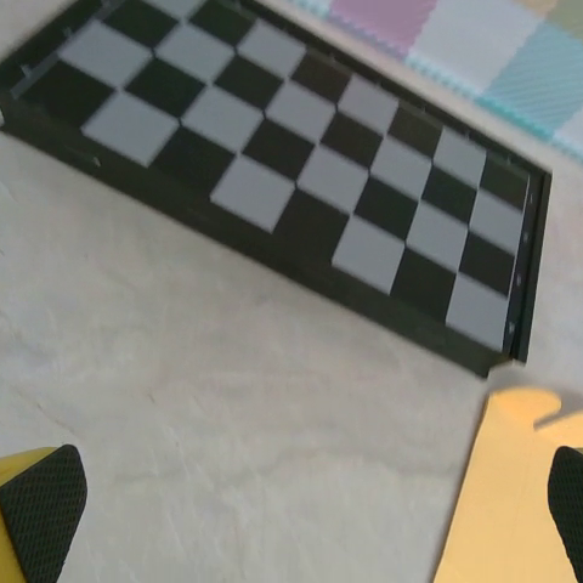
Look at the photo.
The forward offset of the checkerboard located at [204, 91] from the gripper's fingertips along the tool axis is 26 centimetres.
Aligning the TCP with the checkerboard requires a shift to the left.
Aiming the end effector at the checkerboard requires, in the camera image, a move up.
